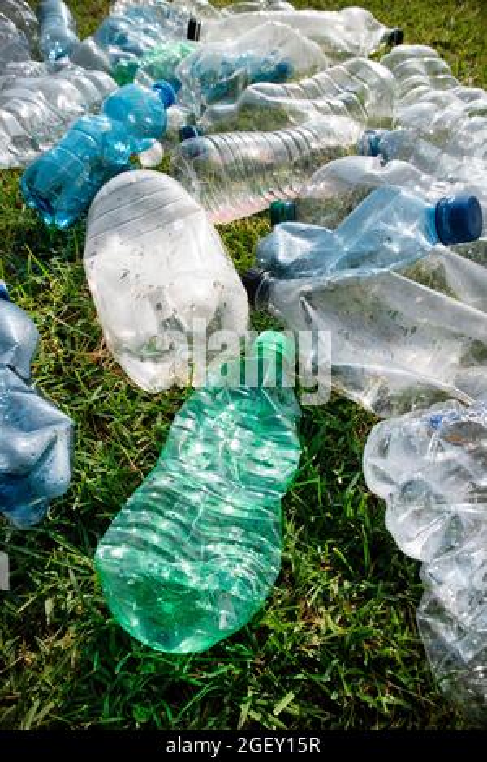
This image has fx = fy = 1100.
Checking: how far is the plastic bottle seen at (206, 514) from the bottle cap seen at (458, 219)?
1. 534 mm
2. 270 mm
2
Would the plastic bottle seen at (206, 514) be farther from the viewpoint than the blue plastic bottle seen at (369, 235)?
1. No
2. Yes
1
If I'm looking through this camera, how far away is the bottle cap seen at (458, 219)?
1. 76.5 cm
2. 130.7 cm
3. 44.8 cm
1
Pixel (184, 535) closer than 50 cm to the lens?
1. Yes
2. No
2
